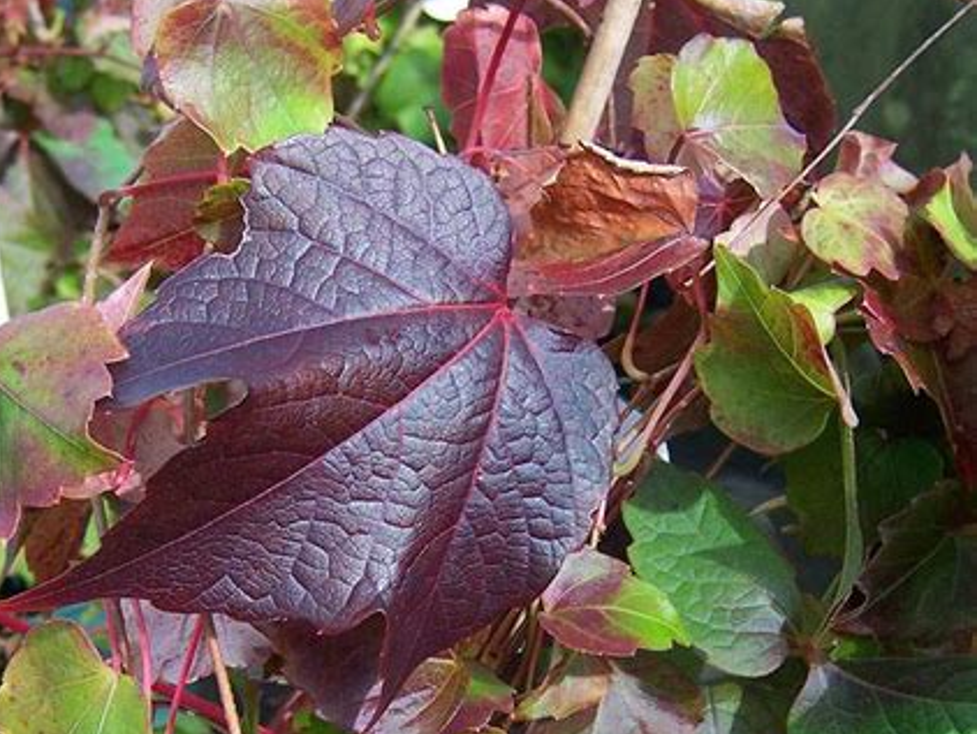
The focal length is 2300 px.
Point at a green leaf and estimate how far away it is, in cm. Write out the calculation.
Location: (42, 408)
Endpoints: (10, 536), (70, 304)
Size in the image = √((70 - 10)² + (536 - 304)²) = 240 px
Actual size ≈ 5.6 cm
Distance = focal length · actual size / size in the image = 2300 · 5.6 / 240 = 53.7 cm
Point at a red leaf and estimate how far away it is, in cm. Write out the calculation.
Location: (360, 413)
Endpoints: (281, 621), (452, 158)
Size in the image = √((452 - 281)² + (621 - 158)²) = 494 px
Actual size ≈ 11.0 cm
Distance = focal length · actual size / size in the image = 2300 · 11.0 / 494 = 51.2 cm
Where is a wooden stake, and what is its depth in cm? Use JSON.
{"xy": [626, 1], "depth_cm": 60.9}
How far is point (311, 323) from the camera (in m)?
0.509
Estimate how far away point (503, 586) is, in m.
0.509
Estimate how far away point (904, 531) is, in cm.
59.8
